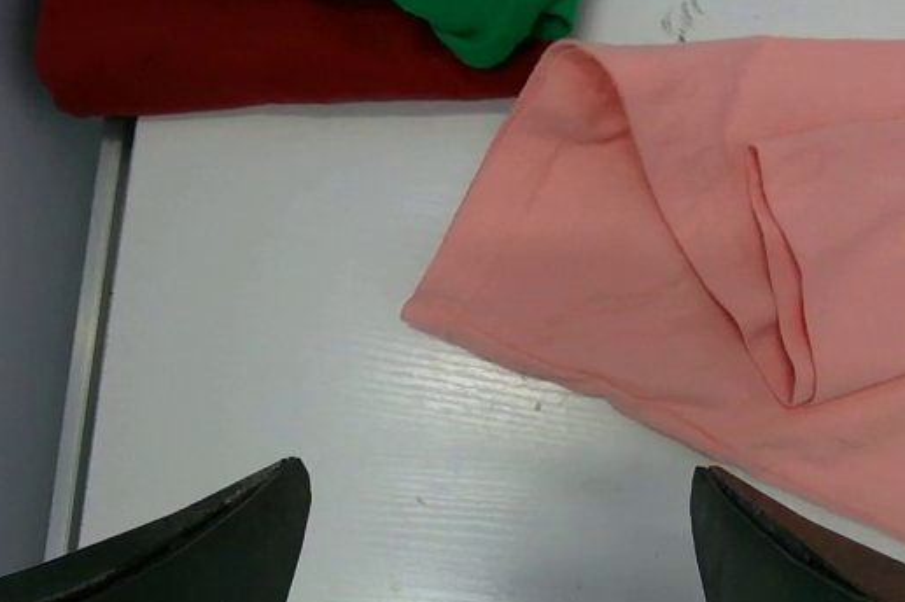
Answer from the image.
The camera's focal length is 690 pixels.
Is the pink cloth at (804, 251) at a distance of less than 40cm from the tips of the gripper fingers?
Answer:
Yes.
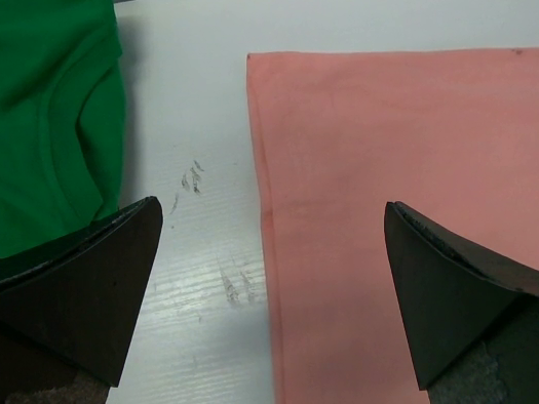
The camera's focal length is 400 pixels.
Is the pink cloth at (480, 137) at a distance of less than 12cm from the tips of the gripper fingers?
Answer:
No.
